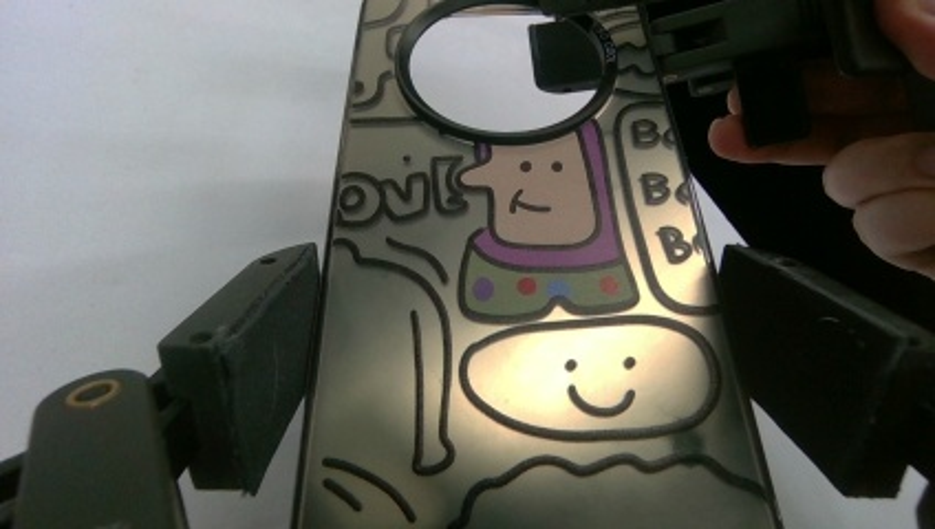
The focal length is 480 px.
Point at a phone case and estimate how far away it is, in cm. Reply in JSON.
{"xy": [528, 402], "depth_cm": 8.7}
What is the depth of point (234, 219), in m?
0.155
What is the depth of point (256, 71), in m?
0.197
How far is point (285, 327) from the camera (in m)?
0.082
